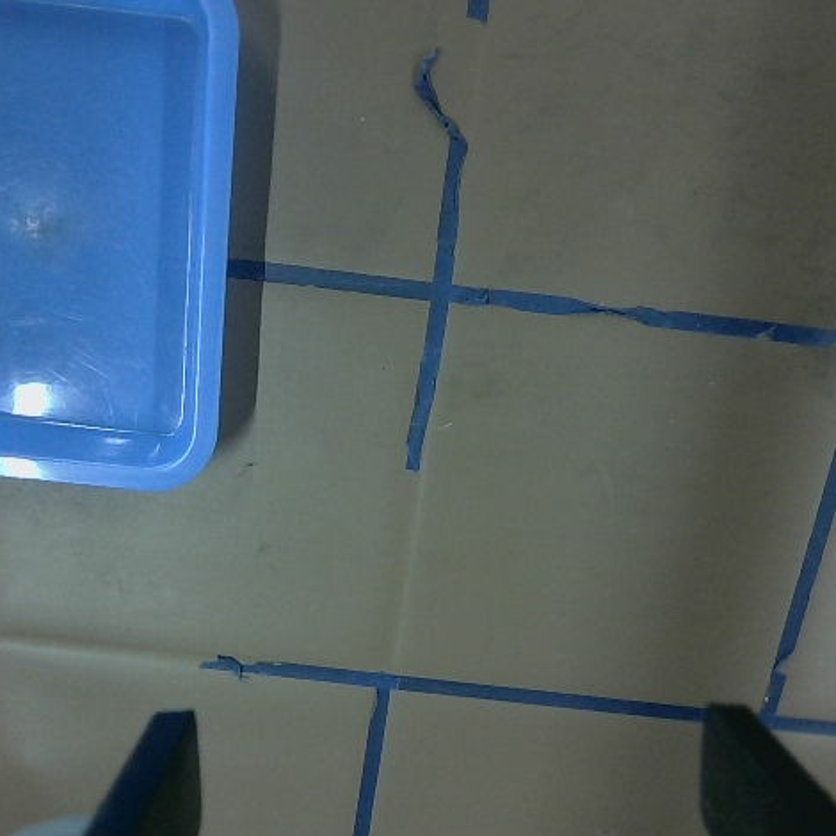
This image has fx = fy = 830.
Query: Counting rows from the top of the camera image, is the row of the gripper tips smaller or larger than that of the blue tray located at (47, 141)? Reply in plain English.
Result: The row number is larger for the gripper tips.
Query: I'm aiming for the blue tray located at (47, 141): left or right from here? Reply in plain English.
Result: To bring the tool in line with the blue tray located at (47, 141), nudge it left.
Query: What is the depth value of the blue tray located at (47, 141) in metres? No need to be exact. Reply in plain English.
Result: The blue tray located at (47, 141) appears at a camera distance of 0.43 m.
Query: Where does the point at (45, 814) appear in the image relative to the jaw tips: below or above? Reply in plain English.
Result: The point at (45, 814) appears below the jaw tips in the image.
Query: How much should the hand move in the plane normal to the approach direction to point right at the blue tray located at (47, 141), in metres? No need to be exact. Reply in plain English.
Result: In the gripper's frame, pointing the fingers straight at the blue tray located at (47, 141) calls for a shift of 0.19 m to the left and 0.17 m up.
